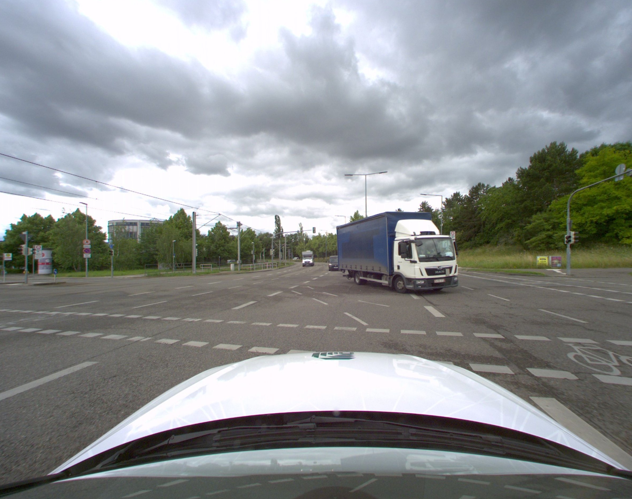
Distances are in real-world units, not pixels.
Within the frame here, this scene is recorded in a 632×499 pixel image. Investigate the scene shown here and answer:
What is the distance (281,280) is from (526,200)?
3936 centimetres

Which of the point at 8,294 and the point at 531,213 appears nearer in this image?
the point at 8,294

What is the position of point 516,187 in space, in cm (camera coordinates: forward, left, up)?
(3884, -3141, 957)

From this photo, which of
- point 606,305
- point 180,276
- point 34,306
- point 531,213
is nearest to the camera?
point 606,305

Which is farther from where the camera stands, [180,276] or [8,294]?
[180,276]

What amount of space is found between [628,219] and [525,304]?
3883cm

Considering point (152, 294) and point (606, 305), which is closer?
point (606, 305)

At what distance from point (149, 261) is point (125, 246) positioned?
13.2 meters

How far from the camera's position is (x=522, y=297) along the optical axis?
889 cm

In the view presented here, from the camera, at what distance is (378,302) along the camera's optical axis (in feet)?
29.0

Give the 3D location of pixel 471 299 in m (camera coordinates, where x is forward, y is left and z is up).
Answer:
(8.76, -5.48, -1.76)

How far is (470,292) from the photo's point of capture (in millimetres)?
10550

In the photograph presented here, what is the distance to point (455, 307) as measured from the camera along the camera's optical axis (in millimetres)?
7384

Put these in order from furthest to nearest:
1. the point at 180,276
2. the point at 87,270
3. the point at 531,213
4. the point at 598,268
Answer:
the point at 87,270 > the point at 531,213 > the point at 180,276 > the point at 598,268

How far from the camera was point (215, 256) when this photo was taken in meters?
61.9

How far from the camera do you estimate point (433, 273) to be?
35.3 feet

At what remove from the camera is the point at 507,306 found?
7.35 meters

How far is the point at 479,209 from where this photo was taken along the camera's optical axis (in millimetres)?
49535

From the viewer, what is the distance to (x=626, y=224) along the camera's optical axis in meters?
26.8

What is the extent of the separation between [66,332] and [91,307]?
4385 millimetres

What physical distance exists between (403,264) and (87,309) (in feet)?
39.2

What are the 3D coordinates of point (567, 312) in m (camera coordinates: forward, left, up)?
(6.27, -6.50, -1.62)

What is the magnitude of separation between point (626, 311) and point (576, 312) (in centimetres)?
132
